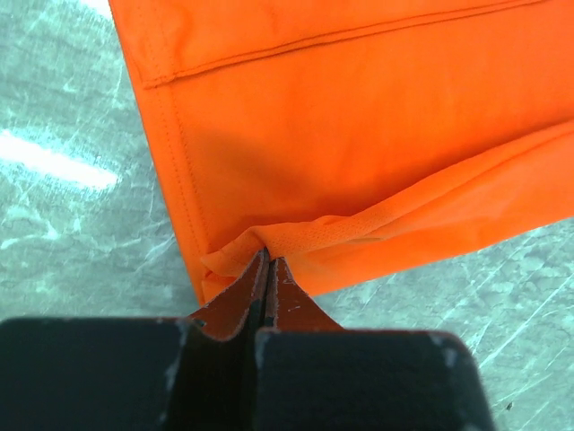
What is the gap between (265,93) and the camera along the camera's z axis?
175mm

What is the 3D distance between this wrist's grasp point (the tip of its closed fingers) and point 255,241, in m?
0.02

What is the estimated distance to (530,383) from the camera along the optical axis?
34.3 centimetres

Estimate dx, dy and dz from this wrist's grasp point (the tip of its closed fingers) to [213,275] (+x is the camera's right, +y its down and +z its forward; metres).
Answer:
(-0.033, 0.014, 0.043)

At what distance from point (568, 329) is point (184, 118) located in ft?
1.29

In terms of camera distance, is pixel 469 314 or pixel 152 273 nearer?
pixel 152 273

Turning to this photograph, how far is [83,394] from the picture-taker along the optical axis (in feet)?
0.10

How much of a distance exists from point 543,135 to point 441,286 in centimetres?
12.3

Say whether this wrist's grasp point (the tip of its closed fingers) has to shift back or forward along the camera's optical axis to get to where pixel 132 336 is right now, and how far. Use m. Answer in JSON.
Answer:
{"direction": "back", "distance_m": 0.116}

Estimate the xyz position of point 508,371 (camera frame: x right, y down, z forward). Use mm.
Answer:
(209, 144, 325)

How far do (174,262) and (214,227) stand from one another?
0.03 metres

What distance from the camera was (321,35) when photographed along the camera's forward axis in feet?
0.57

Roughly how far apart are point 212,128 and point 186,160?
20 millimetres

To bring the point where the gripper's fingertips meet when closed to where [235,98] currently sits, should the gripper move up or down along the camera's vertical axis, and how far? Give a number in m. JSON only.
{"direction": "up", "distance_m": 0.076}

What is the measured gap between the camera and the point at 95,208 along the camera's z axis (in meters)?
0.17

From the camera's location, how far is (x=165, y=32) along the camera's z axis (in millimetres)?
153

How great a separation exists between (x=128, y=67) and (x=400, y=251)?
0.18 m

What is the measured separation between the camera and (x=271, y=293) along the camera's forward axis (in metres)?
0.10

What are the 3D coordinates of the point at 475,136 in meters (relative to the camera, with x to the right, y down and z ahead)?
(0.122, -0.052, 0.224)

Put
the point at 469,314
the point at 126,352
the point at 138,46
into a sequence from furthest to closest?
the point at 469,314 > the point at 138,46 > the point at 126,352

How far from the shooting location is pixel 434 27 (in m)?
0.19

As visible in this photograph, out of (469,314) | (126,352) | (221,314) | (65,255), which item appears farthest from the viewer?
(469,314)

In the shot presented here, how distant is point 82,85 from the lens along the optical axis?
153mm

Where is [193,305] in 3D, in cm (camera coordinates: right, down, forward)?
(-5.4, 5.1, 20.3)

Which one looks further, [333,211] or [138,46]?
[333,211]

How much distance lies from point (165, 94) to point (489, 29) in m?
0.19

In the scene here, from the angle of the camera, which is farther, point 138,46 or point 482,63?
point 482,63
